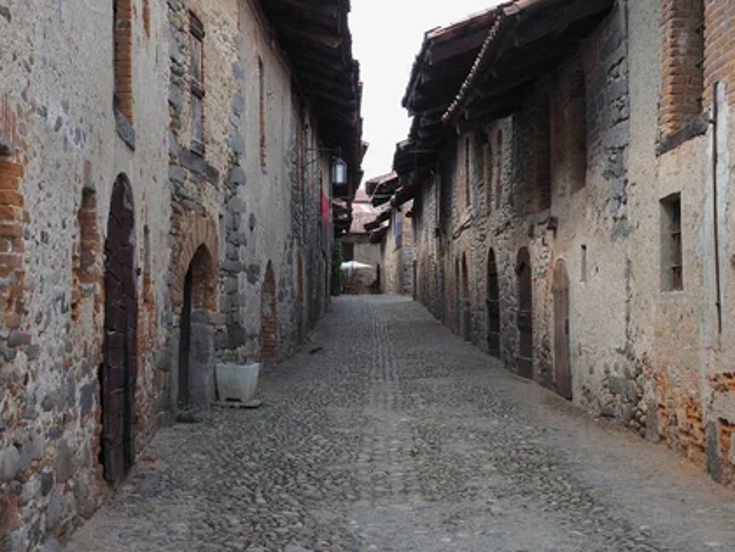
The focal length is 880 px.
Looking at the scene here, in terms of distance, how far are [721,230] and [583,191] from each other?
3785mm

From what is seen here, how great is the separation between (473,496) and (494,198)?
1012cm

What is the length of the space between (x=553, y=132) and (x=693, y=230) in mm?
4638

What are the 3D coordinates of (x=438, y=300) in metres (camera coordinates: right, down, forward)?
(1.96, 0.68, 24.33)

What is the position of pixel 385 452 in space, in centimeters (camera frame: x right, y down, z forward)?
(15, 149, 738)

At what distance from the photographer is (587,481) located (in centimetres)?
634

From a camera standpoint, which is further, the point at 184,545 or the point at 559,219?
the point at 559,219

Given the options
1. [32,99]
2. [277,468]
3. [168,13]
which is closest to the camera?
[32,99]

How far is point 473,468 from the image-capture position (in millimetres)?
6758

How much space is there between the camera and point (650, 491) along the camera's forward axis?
600cm

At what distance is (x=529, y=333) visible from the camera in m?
12.8

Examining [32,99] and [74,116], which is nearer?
[32,99]

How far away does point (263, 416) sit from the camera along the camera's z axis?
30.1 feet

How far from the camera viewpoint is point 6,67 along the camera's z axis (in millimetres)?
3718

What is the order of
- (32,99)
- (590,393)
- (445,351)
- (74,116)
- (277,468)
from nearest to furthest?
(32,99) → (74,116) → (277,468) → (590,393) → (445,351)

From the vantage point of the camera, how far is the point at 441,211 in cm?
2308

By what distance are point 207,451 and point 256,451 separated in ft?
1.32

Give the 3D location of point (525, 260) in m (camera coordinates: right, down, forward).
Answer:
(2.34, -0.23, 13.01)

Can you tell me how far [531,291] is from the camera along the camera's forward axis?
1282 cm

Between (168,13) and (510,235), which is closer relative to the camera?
(168,13)

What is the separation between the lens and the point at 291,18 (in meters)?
13.0

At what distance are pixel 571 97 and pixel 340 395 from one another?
14.9 ft

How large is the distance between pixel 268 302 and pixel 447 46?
506cm
